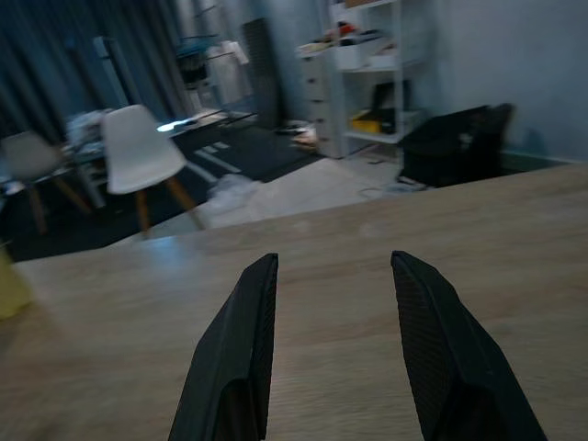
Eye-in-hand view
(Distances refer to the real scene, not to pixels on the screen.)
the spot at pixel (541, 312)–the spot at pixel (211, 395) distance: 12 inches
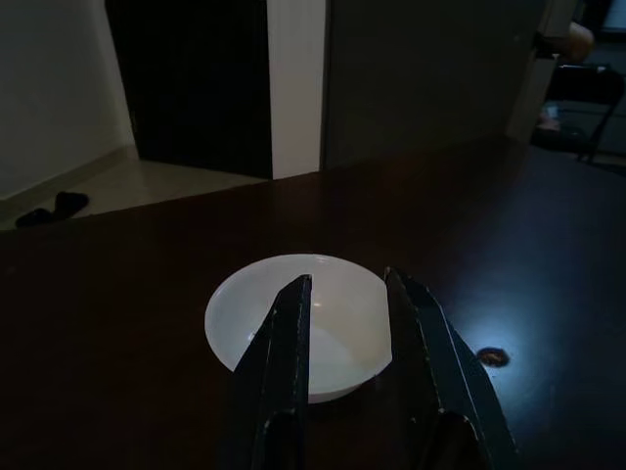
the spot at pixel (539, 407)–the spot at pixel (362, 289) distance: 6 inches
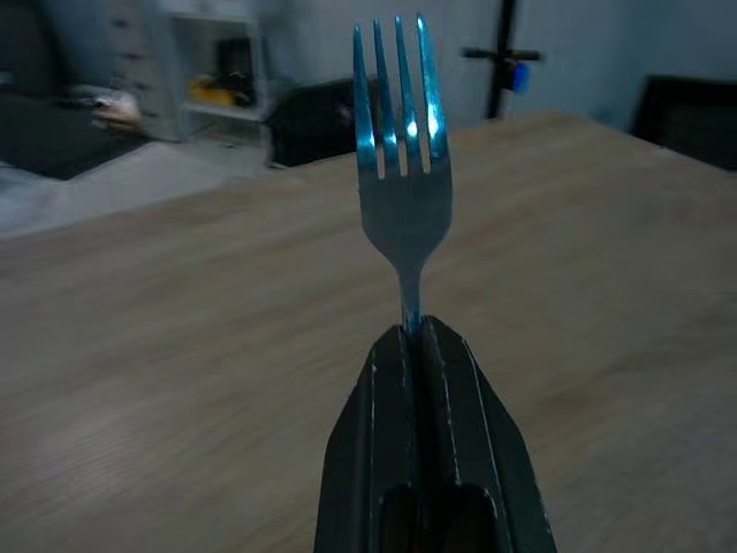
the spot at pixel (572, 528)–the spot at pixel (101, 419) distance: 10 inches
